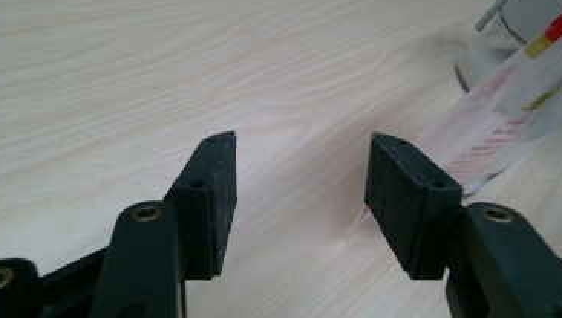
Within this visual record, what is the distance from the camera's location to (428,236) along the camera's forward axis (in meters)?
0.081

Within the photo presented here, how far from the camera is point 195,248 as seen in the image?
82 mm

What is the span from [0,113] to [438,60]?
1.248 feet

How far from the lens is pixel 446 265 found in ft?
0.270

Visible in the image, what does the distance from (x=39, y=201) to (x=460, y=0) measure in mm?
543

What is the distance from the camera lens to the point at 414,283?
19.8cm

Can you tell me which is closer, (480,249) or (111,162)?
(480,249)

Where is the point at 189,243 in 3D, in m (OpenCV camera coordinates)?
(-0.023, 0.021, 0.081)

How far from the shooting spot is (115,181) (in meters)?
0.188

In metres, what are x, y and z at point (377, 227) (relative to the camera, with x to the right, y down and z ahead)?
(0.062, 0.044, 0.215)

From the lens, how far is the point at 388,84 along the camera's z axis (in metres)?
0.308

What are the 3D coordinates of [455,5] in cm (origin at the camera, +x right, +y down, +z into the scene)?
(24.1, -21.2, 45.6)

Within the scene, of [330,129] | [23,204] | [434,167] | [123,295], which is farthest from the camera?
[330,129]

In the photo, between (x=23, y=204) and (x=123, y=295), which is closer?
(x=123, y=295)

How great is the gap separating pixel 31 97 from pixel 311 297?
0.681ft

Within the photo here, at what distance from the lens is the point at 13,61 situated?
0.217 metres

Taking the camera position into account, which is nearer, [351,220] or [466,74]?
[351,220]

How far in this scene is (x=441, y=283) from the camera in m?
0.202

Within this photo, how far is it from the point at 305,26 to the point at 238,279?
252 mm

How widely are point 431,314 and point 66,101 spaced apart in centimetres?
25.7

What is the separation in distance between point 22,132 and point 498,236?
0.232 m

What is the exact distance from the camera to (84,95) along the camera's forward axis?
0.216m

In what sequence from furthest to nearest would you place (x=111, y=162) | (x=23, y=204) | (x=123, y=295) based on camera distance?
1. (x=111, y=162)
2. (x=23, y=204)
3. (x=123, y=295)
